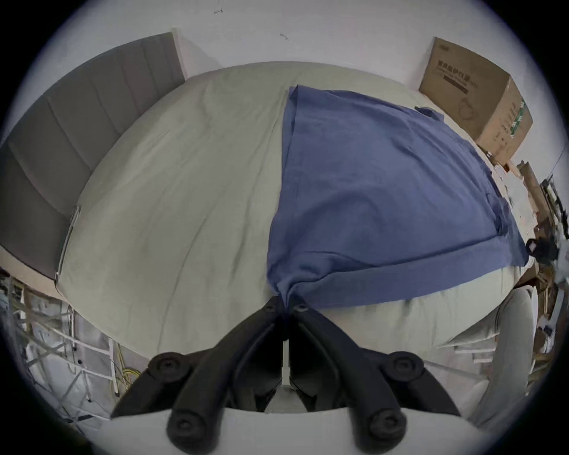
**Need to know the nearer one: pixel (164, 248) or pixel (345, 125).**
pixel (164, 248)

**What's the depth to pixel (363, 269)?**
13.8 cm

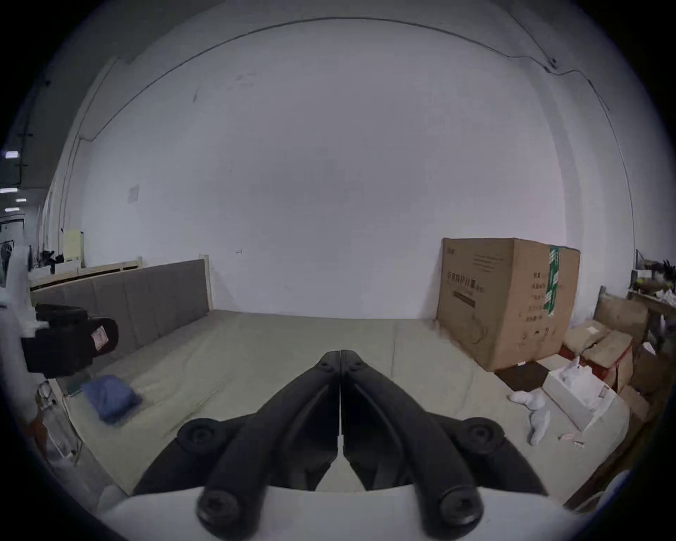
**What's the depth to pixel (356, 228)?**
110.0 cm

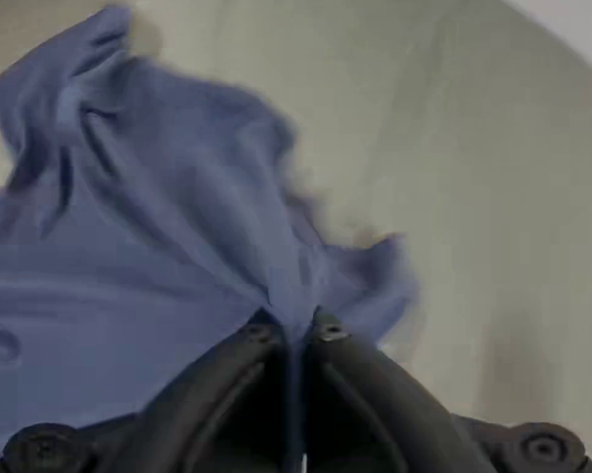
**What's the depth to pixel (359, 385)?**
7.5 cm

